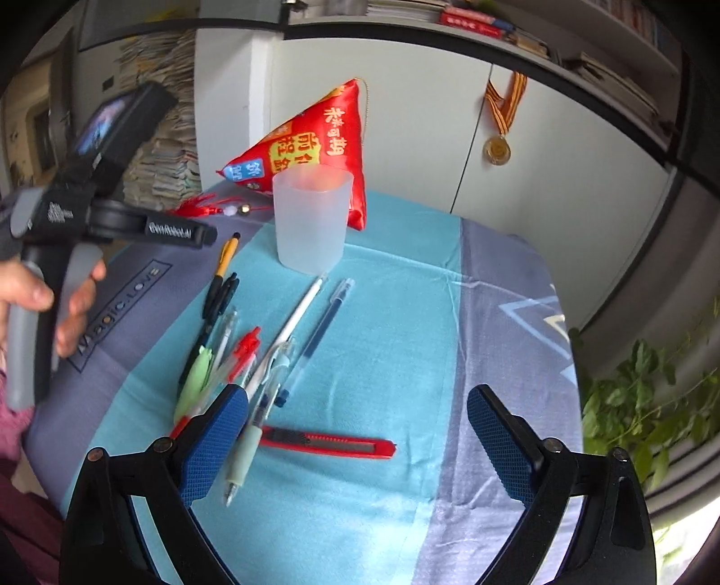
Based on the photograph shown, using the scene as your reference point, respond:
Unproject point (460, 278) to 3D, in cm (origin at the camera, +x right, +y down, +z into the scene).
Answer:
(11.8, -3.4, 30.4)

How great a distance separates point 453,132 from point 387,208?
292 mm

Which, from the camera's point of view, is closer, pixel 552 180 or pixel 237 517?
pixel 237 517

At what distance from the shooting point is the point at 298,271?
279 millimetres

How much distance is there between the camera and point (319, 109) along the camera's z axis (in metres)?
0.28

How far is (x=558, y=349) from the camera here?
24.8 cm

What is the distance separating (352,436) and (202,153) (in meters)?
0.89

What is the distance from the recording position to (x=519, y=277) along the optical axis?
328 millimetres

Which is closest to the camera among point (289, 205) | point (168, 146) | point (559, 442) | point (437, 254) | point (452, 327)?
point (559, 442)

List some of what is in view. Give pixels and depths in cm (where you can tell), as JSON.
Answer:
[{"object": "leafy plant", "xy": [639, 396]}, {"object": "medal", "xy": [496, 149], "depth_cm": 46.5}, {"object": "cloth-covered table", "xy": [504, 315], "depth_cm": 27.4}]

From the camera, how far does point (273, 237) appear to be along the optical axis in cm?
31.8

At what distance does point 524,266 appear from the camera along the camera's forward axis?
1.154 ft

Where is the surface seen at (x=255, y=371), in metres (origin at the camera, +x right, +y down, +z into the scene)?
(-0.077, 0.048, 0.196)

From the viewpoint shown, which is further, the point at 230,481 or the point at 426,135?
the point at 426,135

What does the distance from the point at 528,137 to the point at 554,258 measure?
0.32 metres

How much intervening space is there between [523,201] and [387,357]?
0.56 meters

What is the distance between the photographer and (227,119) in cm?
56.7

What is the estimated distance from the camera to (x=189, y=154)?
795mm
